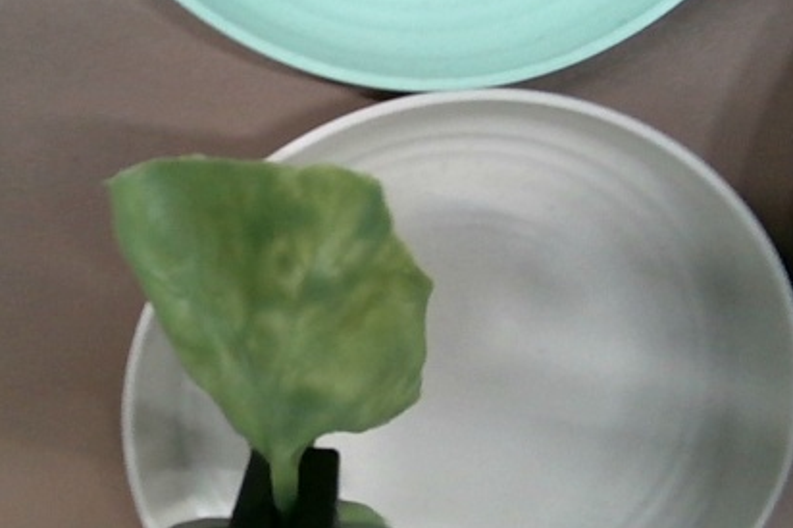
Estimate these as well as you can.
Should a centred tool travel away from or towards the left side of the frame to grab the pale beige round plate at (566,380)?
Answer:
away from
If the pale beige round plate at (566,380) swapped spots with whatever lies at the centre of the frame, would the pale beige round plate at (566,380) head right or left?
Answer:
left
